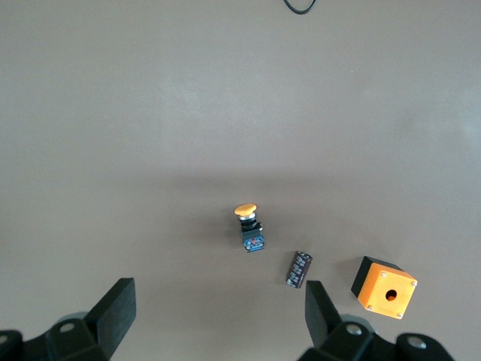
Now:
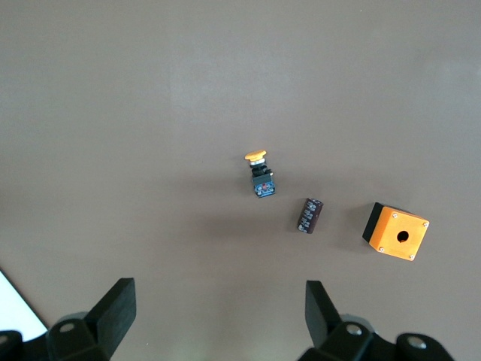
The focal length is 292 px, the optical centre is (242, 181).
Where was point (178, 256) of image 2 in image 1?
[163, 307]
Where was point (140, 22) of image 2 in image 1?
[133, 74]
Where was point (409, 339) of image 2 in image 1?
on the gripper
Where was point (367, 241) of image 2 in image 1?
[355, 295]
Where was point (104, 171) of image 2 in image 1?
[89, 220]
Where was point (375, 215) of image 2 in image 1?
[363, 270]
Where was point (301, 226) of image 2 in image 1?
[289, 281]
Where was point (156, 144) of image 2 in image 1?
[144, 195]
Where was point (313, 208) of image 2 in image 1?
[302, 263]
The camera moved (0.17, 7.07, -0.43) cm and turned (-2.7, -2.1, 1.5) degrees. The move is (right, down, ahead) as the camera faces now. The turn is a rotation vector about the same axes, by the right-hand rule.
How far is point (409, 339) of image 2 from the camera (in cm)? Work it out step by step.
Match in image 1: it moves with the camera, so can't triangulate
Depth ~ 9.8 cm
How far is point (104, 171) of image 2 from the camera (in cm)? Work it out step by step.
Match in image 1: (89, 220)
Lens distortion: small
With the camera's turn undone = (89, 220) rotated by (2.7, 2.1, -1.5) degrees = (104, 209)
Disparity in y = 209 - 171 = 38 px
Pixels from centre = 209 - 181 = 28 px
Depth = (focal length * move down - pixels from centre * move ahead) / disparity = (292 * 7.07 - 28 * (-0.43)) / 38 = (2064.44 - (-12.04)) / 38 = 2076.48 / 38 = 54.6 cm
